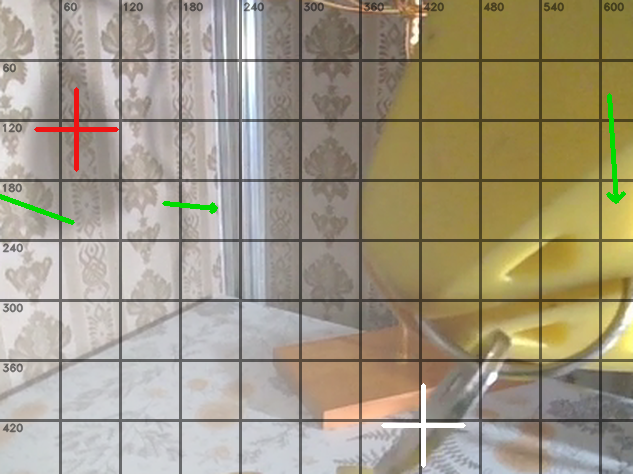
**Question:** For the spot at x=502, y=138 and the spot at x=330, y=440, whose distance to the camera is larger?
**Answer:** It's the spot at x=330, y=440.

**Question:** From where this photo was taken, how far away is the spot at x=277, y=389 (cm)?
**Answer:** Around 55.3 cm.

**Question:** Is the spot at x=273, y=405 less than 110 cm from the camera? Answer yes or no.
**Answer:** yes

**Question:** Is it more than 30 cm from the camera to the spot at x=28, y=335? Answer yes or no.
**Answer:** yes

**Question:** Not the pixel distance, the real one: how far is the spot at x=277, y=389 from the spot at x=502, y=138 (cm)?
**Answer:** Estimated: 52.2 cm.

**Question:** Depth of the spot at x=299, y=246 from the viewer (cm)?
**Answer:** Estimated at 76.9 cm.

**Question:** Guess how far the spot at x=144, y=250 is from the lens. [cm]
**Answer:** Roughly 67.3 cm.

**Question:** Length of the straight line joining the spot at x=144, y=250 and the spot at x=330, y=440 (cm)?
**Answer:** About 31.0 cm, straight-line.

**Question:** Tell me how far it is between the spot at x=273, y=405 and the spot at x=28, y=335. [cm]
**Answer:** roughly 23.6 cm

